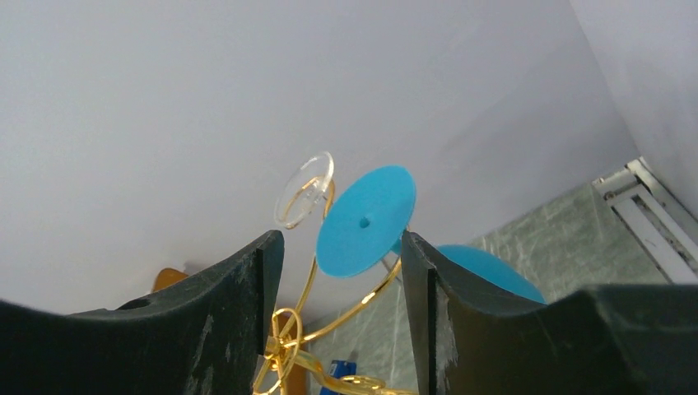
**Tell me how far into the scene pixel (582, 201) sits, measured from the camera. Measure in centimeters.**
About 47.3 cm

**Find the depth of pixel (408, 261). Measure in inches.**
About 5.0 in

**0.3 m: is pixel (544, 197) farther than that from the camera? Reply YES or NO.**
YES

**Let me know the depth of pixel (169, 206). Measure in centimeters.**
About 51.3 cm

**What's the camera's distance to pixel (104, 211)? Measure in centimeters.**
About 51.8 cm

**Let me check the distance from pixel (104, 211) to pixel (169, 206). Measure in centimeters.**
About 10.0 cm

